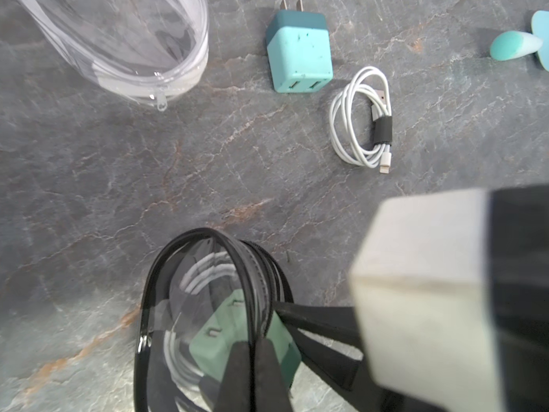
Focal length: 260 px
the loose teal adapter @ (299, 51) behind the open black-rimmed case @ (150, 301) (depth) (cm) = 3.8
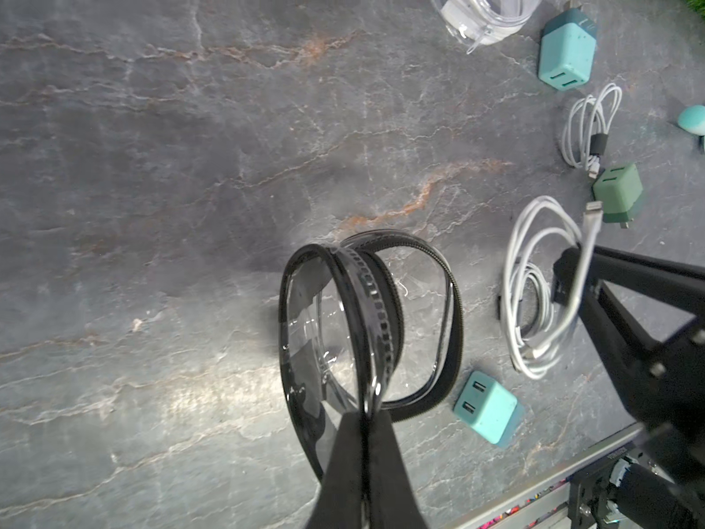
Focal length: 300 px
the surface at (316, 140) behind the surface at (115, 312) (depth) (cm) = 3.4
